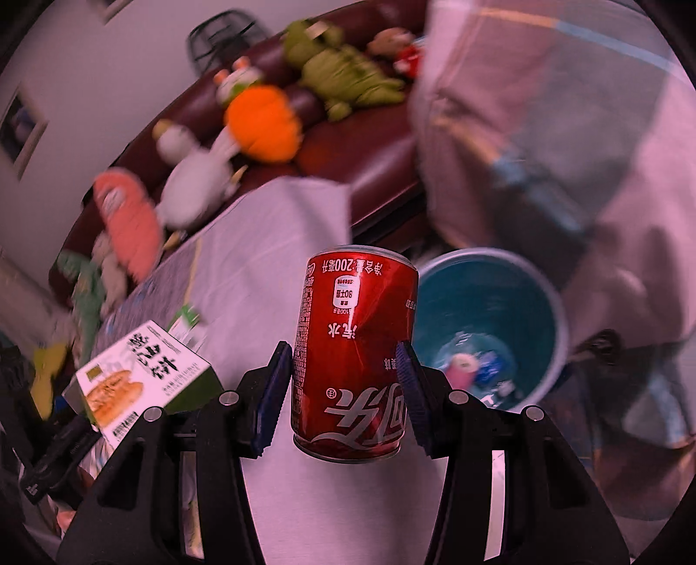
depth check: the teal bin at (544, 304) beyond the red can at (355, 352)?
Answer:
yes
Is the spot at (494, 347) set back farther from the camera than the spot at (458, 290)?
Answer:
yes
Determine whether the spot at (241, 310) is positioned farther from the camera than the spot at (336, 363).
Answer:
yes
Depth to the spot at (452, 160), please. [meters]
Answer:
0.356 metres
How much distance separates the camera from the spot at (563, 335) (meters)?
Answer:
0.224 metres
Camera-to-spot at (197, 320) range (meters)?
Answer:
0.381 metres
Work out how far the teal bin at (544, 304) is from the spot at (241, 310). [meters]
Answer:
0.422 metres
